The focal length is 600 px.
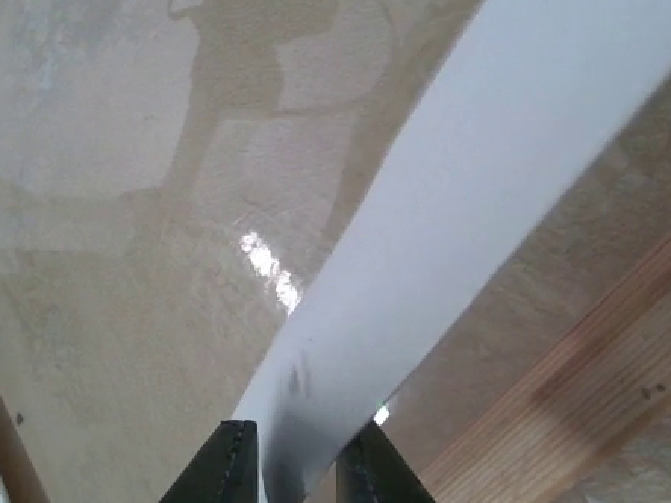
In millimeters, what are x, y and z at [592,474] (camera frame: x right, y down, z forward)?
(51, 44, 120)

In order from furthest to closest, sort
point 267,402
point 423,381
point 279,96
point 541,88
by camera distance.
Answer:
1. point 279,96
2. point 423,381
3. point 267,402
4. point 541,88

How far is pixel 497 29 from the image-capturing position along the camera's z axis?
0.075 metres

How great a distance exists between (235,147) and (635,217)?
0.354 ft

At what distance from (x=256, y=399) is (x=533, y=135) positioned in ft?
0.201

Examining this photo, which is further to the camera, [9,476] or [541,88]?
[9,476]

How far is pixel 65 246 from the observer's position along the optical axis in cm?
23.3

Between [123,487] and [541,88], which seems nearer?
[541,88]

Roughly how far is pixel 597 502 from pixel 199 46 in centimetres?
16.0

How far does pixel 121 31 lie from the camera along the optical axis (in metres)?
0.206

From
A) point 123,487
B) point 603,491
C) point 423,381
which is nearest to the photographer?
point 603,491

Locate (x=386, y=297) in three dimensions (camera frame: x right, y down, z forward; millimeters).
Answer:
(7, 6, 82)

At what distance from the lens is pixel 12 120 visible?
256 mm

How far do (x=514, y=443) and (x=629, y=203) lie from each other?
0.054 m

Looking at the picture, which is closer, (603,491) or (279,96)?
(603,491)

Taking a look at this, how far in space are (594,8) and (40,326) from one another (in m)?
0.247

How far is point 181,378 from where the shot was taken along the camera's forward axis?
7.64 inches

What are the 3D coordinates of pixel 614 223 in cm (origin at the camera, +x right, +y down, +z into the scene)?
(5.3, -0.5, 11.7)

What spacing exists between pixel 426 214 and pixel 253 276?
0.101 m

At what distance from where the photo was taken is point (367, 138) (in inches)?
5.84

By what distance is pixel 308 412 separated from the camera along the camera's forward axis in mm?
92

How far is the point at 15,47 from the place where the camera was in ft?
0.828

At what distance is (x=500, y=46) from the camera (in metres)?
0.074
